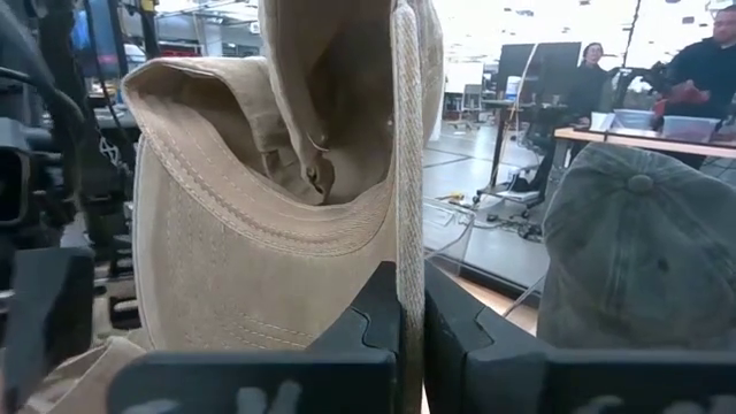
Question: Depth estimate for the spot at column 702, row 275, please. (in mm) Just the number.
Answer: 259

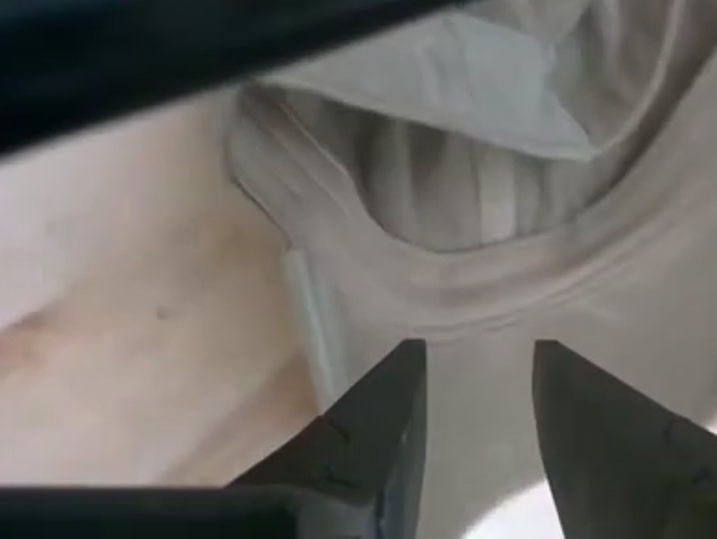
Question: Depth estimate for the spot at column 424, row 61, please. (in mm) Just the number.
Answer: 129

